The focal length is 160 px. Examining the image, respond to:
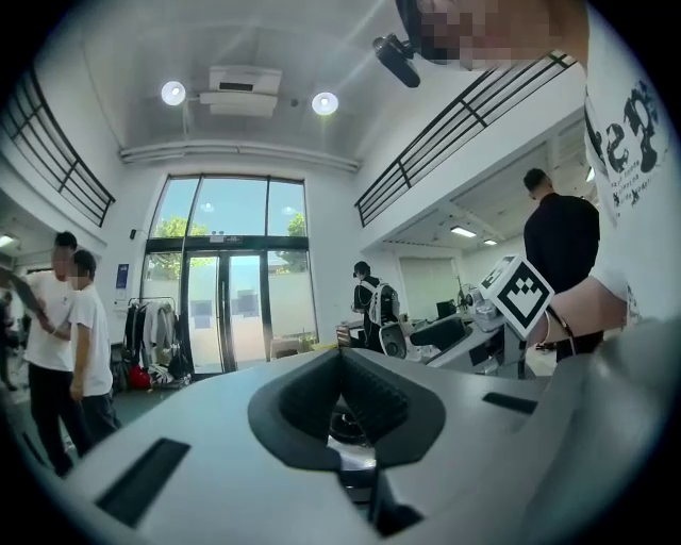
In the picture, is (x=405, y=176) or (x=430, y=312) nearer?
(x=405, y=176)

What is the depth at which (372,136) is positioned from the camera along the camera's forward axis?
13.421 ft

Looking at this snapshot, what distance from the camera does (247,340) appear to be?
3094 mm

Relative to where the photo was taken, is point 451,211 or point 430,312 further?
point 430,312

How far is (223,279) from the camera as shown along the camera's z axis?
10.365 ft

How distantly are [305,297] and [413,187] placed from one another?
3480mm

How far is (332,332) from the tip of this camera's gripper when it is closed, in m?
3.935

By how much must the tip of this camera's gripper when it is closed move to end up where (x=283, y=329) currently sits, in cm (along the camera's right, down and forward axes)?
(-132.2, 126.9, 333.3)

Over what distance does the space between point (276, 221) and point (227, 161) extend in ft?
7.691

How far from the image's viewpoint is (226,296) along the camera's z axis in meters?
3.106

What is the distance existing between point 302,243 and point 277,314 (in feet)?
6.241

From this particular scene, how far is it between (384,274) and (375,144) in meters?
4.059

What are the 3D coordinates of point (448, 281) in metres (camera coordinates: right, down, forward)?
(4.654, 0.425, 6.207)

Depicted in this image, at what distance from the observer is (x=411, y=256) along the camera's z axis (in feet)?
17.800

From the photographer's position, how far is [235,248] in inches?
132.40

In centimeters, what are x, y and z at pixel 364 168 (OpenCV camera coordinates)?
(74.5, -329.7, 459.0)

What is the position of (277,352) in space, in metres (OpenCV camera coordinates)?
(-1.193, 1.519, 2.702)

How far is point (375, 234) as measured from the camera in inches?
159.33

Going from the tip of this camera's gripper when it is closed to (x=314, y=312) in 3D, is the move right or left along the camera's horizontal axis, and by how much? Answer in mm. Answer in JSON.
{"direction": "left", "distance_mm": 653}

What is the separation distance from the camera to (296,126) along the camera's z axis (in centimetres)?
376.9

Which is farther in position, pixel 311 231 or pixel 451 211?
pixel 311 231

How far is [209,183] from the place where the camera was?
11.303 ft

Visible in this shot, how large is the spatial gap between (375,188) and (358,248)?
1.790 m

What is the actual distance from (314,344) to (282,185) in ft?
15.054

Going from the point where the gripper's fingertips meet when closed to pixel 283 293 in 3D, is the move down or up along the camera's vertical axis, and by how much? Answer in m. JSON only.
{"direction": "down", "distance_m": 0.455}
